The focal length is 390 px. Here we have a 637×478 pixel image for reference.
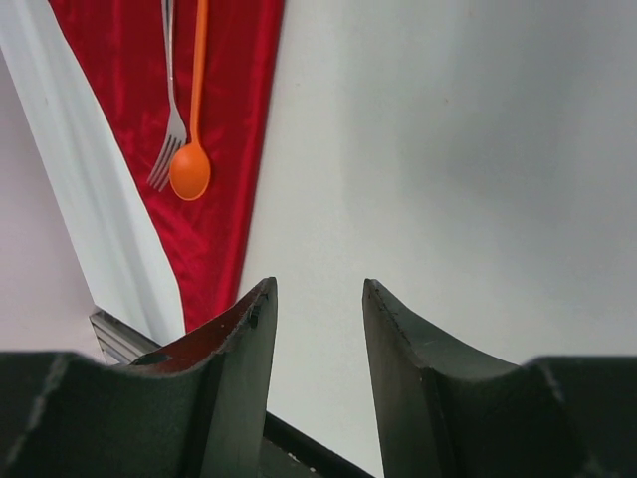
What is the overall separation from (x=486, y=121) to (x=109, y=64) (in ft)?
1.12

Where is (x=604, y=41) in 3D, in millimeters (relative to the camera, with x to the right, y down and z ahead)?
(99, -70, 135)

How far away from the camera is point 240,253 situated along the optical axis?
320mm

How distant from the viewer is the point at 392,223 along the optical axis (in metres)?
0.22

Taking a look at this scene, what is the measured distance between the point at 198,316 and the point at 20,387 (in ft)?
1.28

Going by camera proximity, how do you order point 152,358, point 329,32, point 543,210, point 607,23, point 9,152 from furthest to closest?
1. point 9,152
2. point 329,32
3. point 543,210
4. point 607,23
5. point 152,358

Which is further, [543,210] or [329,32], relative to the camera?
[329,32]

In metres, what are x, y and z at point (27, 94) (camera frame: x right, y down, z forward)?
(-0.402, -0.200, 0.523)

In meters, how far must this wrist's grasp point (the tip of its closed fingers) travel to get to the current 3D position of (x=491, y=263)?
0.09

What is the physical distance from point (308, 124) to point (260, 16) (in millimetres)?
66

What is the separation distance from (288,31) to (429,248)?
14.6 centimetres

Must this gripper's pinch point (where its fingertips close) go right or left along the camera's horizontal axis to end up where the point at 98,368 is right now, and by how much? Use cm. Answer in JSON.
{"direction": "left", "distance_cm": 2.1}

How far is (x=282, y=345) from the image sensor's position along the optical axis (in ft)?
1.10

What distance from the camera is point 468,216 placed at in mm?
190

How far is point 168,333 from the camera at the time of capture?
0.49m

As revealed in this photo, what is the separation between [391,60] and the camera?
0.19 meters

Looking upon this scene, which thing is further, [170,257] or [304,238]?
[170,257]

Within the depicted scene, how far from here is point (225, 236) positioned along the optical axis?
0.32 meters

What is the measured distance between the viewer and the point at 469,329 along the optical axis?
211 millimetres

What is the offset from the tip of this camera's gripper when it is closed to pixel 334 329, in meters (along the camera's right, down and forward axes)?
(0.010, 0.046, 0.133)

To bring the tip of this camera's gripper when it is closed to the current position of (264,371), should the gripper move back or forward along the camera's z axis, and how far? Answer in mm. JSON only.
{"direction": "back", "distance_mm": 33}

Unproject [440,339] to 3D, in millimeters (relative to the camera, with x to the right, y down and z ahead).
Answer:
(27, 22, 88)

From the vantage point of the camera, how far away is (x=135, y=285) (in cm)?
51.0

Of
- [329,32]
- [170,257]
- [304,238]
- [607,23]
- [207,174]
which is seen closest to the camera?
[607,23]

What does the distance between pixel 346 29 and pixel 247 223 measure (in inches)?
6.25

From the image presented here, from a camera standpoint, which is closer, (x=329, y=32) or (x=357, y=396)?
(x=329, y=32)

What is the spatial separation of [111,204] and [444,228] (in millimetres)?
417
